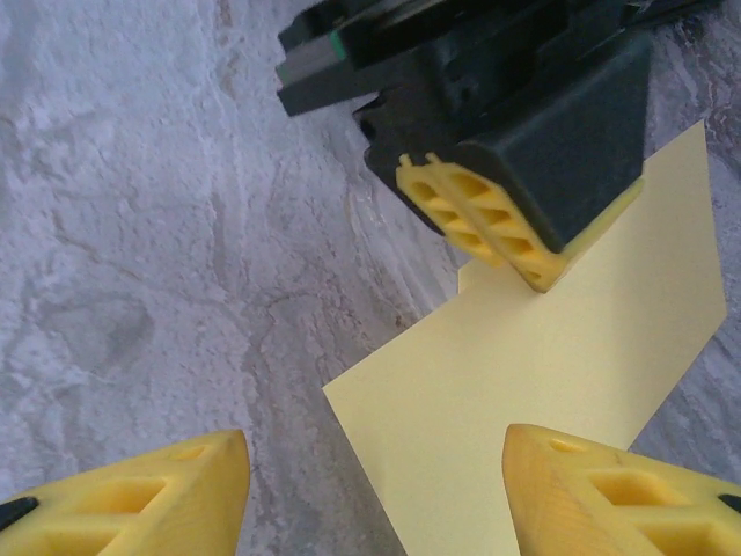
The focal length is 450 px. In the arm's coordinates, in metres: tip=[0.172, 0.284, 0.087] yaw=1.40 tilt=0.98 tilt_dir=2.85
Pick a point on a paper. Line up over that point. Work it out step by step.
Paper: pixel (541, 346)
Where the gripper would land: (338, 486)
Error right in the picture ≈ 0.058 m
Error up in the picture ≈ 0.036 m
Picture right, in the arm's axes = (cos(yaw), sin(yaw)) = (cos(1.40), sin(1.40)) = (0.170, 0.985)
Picture up, in the arm's axes = (-sin(yaw), cos(yaw)) = (-0.985, 0.170)
Move = error right × picture right + error up × picture up = 0.058 × (0.170, 0.985) + 0.036 × (-0.985, 0.170) = (-0.026, 0.063) m
Goal = tip + move = (0.172, 0.284) + (-0.026, 0.063) = (0.146, 0.347) m
Distance to move = √((-0.026)² + 0.063²) = 0.068 m
Lined up already (within 0.02 m)? 0.068 ≥ 0.02, so no
